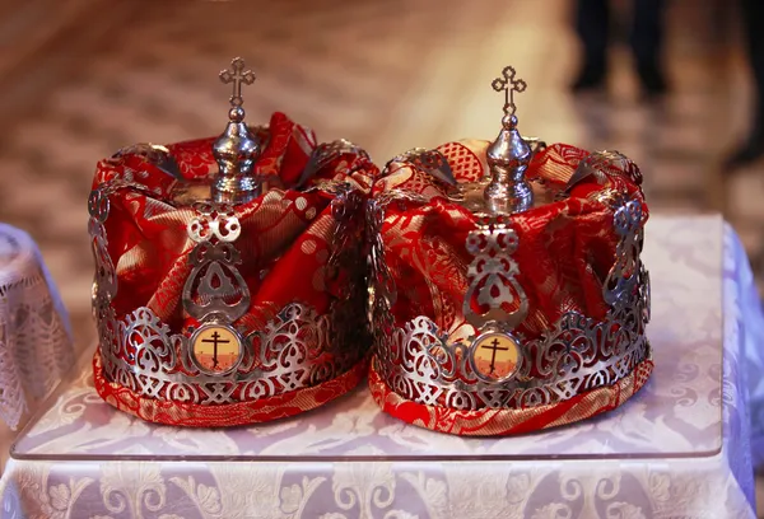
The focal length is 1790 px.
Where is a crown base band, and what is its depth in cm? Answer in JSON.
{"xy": [507, 415], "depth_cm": 131.7}
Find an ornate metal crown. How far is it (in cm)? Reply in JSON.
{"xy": [507, 284], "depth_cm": 128.7}
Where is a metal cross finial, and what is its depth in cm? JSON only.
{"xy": [509, 88], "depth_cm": 137.0}
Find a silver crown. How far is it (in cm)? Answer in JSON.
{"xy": [223, 288], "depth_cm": 132.7}
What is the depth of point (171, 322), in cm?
135.0
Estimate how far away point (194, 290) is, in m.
1.333
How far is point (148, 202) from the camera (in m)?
1.335
